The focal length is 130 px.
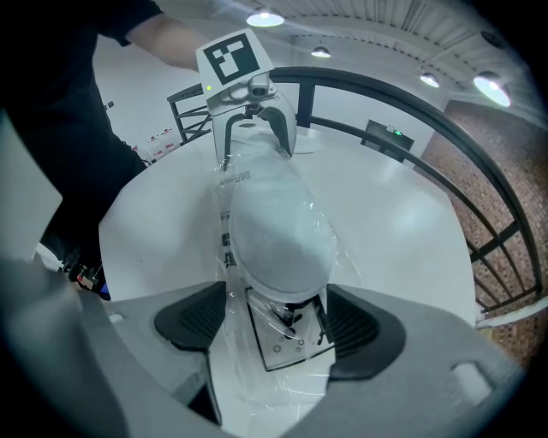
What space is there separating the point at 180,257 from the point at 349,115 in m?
5.806

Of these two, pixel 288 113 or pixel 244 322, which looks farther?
pixel 288 113

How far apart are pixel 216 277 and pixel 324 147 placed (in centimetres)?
34.6

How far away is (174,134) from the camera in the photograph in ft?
5.524

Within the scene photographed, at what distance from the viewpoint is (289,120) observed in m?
0.187

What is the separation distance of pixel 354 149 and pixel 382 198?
191 millimetres

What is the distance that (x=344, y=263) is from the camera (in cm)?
12.7

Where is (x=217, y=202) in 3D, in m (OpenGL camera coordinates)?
(-0.084, 0.024, -0.179)

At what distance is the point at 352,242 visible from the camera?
143 mm

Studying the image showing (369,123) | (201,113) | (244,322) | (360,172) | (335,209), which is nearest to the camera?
(244,322)

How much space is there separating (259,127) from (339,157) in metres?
0.270

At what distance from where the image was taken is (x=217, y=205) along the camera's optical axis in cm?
17.5

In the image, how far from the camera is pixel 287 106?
0.569ft

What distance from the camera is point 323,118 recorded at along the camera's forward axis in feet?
1.595

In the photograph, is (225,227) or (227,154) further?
(227,154)

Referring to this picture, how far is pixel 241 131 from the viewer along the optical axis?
1.134ft

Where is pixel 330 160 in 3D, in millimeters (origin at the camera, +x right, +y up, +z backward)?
(118, 126, -253)

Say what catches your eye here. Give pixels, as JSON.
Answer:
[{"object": "railing", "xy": [411, 107]}]
